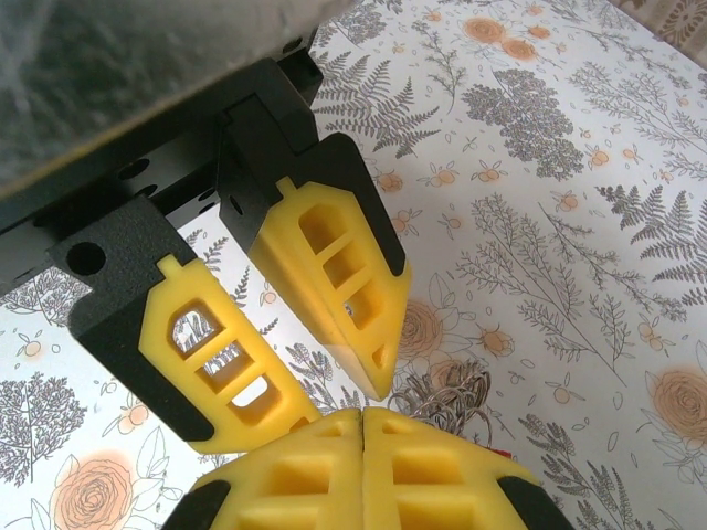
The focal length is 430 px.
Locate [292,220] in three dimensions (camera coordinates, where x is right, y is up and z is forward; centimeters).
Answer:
(-1.5, 1.0, 9.9)

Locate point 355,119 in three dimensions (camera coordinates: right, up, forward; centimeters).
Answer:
(-0.1, 12.1, 36.0)

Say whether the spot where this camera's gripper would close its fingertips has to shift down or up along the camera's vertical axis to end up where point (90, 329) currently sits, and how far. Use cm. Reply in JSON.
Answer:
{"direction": "up", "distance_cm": 2.3}

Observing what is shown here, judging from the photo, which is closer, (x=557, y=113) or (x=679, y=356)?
(x=679, y=356)

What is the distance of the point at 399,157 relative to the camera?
342 millimetres

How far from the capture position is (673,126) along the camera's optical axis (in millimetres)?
371

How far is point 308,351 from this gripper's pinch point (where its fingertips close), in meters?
0.174

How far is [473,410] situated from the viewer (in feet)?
0.822

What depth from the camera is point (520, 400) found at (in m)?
0.254

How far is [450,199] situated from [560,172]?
3.80 inches

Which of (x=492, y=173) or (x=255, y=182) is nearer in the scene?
(x=255, y=182)

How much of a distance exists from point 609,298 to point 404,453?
10.68 inches

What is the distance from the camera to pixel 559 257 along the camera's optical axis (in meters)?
0.303

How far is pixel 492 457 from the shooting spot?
6.8cm

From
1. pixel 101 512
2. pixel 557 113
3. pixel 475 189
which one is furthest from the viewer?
pixel 557 113

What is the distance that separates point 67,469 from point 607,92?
0.494 m

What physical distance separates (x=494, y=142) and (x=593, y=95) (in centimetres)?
11.9

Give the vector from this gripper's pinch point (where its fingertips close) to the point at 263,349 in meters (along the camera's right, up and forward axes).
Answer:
(-0.022, 0.016, 0.004)

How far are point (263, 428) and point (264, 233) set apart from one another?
4.7 centimetres

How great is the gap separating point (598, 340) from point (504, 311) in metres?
0.061

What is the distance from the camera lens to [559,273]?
0.973ft

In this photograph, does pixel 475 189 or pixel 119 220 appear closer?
pixel 119 220

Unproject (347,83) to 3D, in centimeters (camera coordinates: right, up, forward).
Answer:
(-0.8, 16.1, 38.2)

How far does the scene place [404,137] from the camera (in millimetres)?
352

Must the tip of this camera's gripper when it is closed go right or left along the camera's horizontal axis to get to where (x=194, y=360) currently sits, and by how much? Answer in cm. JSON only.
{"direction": "left", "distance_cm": 3.5}

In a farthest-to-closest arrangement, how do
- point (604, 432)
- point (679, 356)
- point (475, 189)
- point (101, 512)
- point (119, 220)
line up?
1. point (475, 189)
2. point (679, 356)
3. point (604, 432)
4. point (101, 512)
5. point (119, 220)

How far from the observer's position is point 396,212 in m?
0.316
